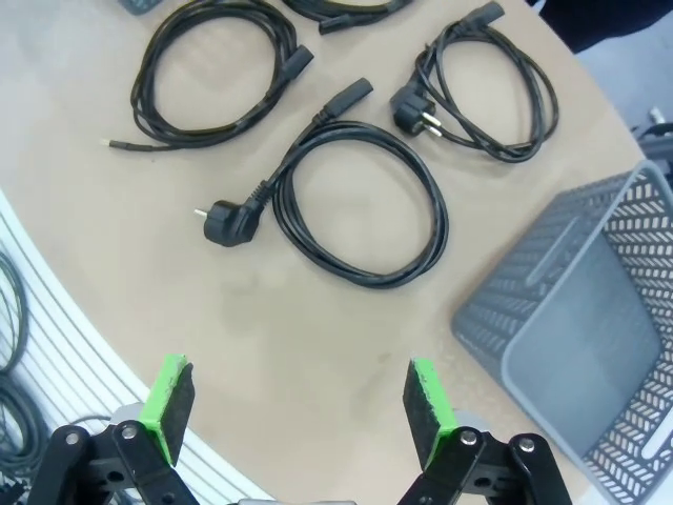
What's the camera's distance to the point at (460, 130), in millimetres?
The depth is 343 millimetres.
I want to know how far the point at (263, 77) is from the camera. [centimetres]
32.9 centimetres, roughly.
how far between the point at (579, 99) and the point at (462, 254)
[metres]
Close to 0.241 metres.
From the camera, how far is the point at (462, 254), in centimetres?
34.8 centimetres, roughly.
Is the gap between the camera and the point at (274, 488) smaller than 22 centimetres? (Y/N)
N
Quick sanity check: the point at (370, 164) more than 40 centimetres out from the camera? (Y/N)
N
